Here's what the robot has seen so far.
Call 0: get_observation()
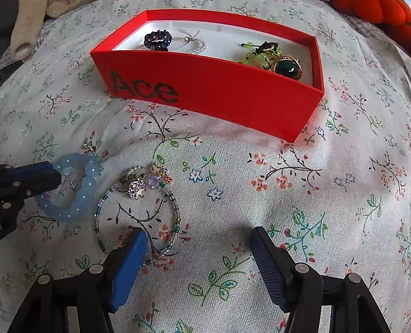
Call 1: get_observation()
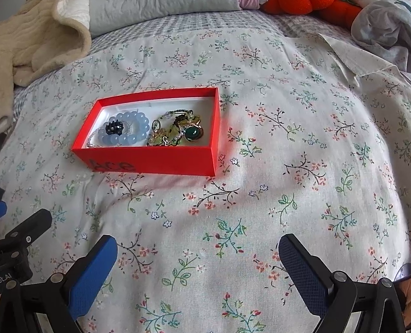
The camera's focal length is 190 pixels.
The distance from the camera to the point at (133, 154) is 0.20 m.
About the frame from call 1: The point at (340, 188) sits 0.19 m from the camera.
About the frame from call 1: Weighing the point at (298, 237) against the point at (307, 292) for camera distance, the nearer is the point at (307, 292).
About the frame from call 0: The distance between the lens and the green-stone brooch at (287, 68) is 0.11 m.
